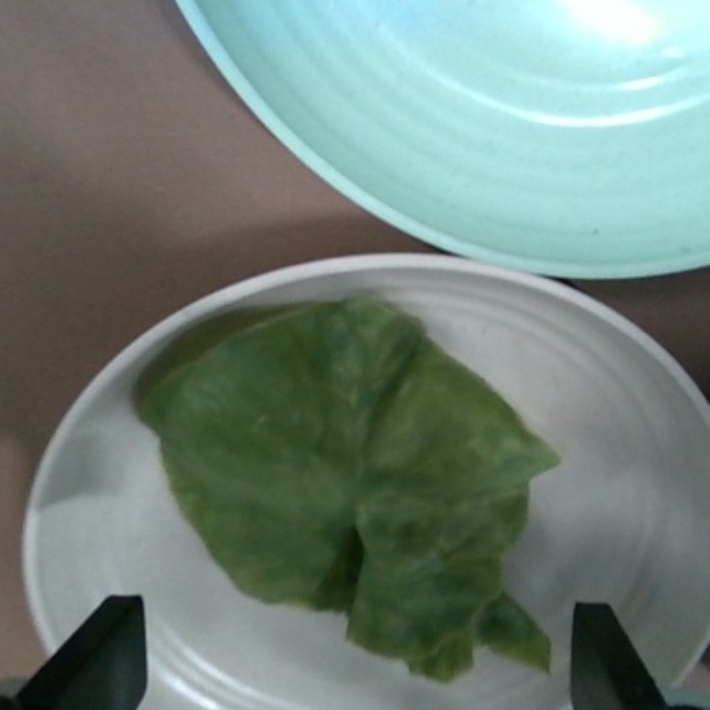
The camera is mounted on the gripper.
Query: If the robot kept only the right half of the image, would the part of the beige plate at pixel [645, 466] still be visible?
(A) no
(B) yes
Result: B
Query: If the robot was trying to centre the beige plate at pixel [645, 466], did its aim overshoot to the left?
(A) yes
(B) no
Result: A
